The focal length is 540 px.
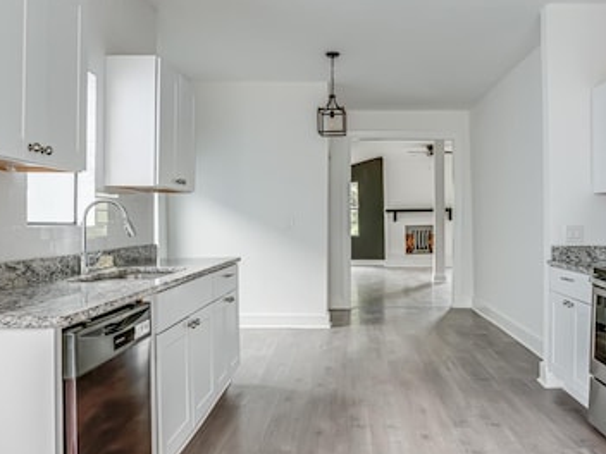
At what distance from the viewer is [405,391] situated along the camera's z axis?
3621 mm

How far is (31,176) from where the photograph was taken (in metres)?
2.68

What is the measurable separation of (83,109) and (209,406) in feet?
5.64

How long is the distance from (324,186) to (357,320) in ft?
5.24

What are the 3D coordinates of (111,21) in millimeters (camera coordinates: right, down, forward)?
(-1094, -1189, 3252)

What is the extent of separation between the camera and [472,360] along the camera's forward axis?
4.36 m

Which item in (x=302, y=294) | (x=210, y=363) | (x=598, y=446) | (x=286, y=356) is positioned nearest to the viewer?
(x=598, y=446)

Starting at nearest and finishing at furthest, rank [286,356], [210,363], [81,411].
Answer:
[81,411] → [210,363] → [286,356]

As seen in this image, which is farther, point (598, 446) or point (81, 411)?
point (598, 446)

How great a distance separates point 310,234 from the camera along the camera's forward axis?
19.1ft

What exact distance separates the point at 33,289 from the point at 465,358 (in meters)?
3.35

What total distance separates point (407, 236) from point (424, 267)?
0.83 m

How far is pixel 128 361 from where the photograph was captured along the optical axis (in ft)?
6.72

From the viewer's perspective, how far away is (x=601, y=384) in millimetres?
2727

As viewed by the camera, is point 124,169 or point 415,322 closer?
point 124,169

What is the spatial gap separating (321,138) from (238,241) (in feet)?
4.65

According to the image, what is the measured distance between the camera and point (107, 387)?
1.87 meters

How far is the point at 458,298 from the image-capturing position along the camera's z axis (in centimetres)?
696

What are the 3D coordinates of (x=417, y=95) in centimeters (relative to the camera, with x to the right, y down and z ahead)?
(134, -153, 615)

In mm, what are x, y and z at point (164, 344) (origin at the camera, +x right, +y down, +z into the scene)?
(-592, 512, 2439)

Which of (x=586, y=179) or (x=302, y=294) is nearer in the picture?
(x=586, y=179)

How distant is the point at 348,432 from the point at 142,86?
2.27m

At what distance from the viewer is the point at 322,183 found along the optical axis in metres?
5.82
